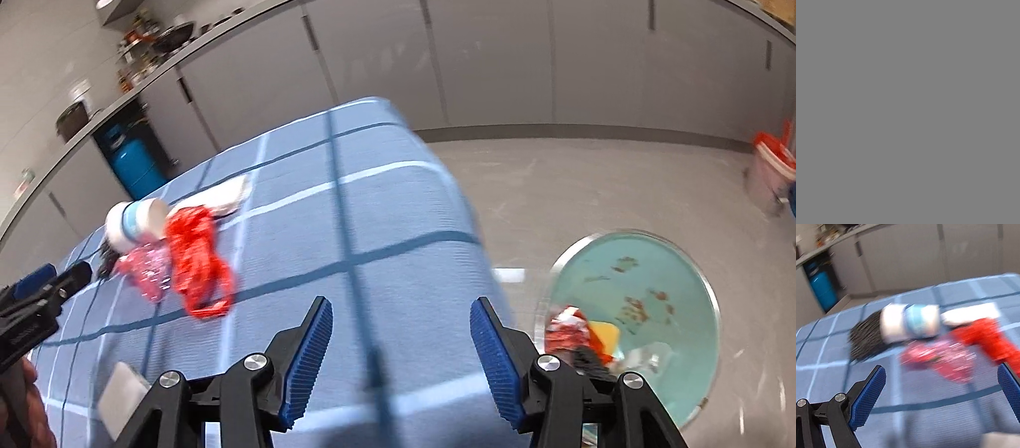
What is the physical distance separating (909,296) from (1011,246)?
93.9cm

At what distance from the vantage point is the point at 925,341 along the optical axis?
0.28 metres

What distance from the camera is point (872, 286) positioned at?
5.213ft

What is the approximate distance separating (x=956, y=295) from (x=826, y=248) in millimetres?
1748

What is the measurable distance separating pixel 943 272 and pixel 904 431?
1209 mm

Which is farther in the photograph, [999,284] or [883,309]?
[999,284]

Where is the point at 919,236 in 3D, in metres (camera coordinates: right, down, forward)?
(0.055, -0.764, 1.008)

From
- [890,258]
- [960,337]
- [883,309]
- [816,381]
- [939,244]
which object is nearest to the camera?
[960,337]

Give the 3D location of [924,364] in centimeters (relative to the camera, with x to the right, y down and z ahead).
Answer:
(2.6, 4.6, 24.5)

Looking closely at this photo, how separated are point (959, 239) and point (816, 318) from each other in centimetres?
157.9

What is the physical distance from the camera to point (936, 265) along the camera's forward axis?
1137 millimetres

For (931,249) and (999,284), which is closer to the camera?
(999,284)

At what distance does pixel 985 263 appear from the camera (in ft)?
3.11

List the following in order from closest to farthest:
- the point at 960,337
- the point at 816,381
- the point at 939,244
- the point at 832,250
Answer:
the point at 960,337 < the point at 816,381 < the point at 939,244 < the point at 832,250

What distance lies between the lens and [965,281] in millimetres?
397

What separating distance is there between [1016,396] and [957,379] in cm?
14.1

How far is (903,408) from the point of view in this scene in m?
0.20

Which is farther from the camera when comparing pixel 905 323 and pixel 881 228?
pixel 881 228

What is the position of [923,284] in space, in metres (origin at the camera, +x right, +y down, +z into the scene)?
(0.135, -0.462, 1.321)

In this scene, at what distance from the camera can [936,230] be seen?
3.024ft

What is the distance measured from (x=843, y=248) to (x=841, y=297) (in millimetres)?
676

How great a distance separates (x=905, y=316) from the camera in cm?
25.2

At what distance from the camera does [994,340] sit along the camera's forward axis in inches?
7.80
